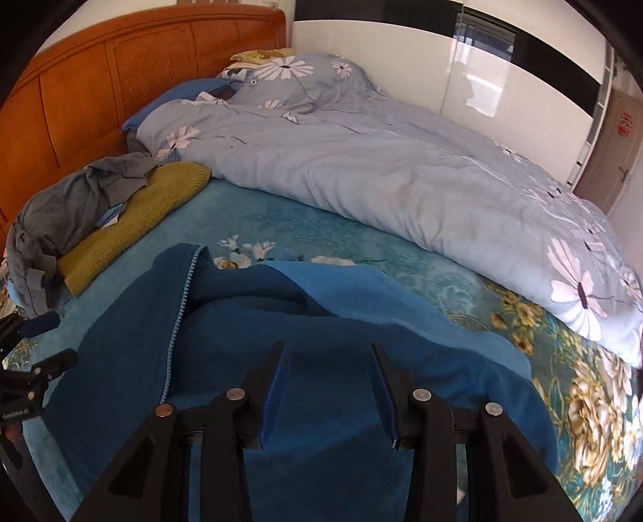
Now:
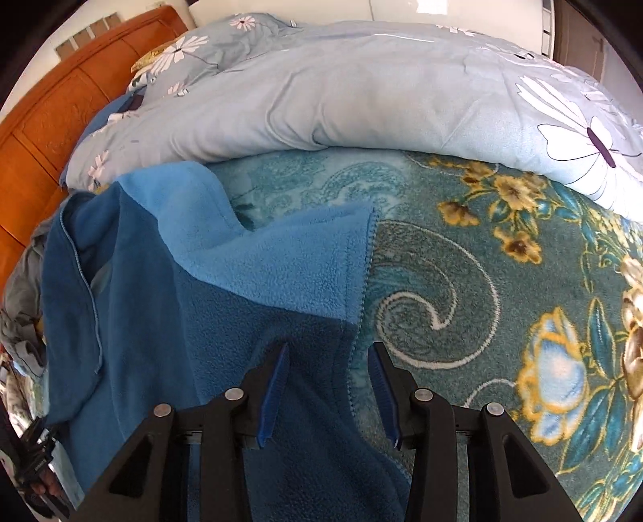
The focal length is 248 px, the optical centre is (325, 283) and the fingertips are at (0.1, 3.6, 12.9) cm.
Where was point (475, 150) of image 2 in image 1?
[514, 285]
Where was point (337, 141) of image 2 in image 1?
[446, 253]
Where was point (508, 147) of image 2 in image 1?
[531, 289]
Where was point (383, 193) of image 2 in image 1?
[466, 298]
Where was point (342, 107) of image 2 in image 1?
[456, 232]
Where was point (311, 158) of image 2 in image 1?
[423, 255]
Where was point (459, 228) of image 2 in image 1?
[498, 329]
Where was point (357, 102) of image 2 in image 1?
[465, 233]
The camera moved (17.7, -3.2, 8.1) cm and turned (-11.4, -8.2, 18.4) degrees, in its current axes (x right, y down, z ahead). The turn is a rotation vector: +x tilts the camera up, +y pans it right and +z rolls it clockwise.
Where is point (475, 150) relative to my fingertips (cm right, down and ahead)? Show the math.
Match in image 1: (514, 285)
Lens distortion: too large to triangulate
Depth ≈ 16.4 cm
Right of the camera ≈ 13.0 cm
Down from the camera ≈ -11.7 cm
Offset = (right, down, depth) − fingertips = (13.0, -11.7, 16.4) − (0.1, 3.6, 12.9) = (12.9, -15.3, 3.5) cm
Would the fingertips close on that exact spot? no
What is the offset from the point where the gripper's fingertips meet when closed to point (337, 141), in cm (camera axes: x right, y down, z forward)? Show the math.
Match in image 1: (446, 253)
Lens distortion: too large to triangulate
Depth ≈ 20.8 cm
Right of the camera ≈ 1.1 cm
Down from the camera ≈ -13.6 cm
Offset = (right, down, depth) − fingertips = (1.1, -13.6, 20.8) − (0.1, 3.6, 12.9) = (1.0, -17.2, 7.9) cm
Would the fingertips close on that exact spot? no
